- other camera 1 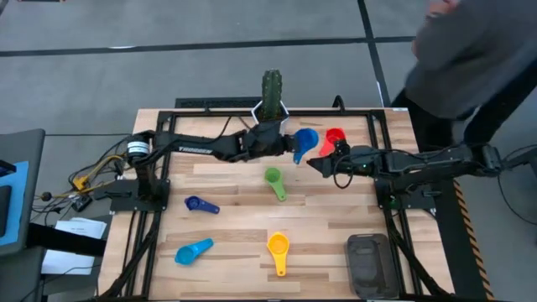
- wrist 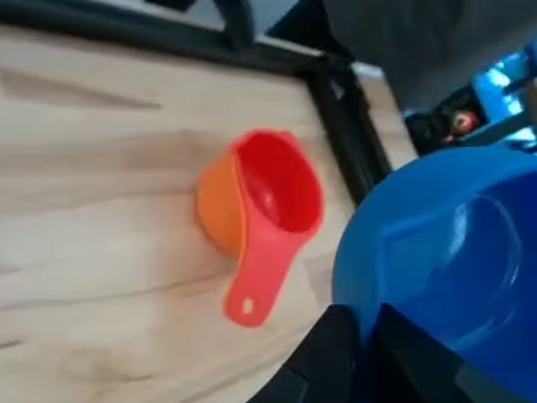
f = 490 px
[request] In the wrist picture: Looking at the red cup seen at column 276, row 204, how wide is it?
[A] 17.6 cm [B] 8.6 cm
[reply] [B]
